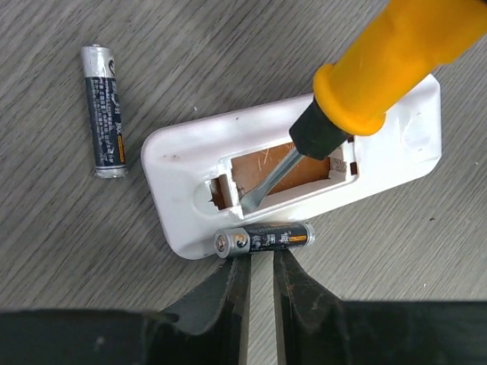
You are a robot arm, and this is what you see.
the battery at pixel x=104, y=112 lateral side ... Left
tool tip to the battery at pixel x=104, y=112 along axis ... 17 mm
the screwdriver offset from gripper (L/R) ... 27 mm to the right
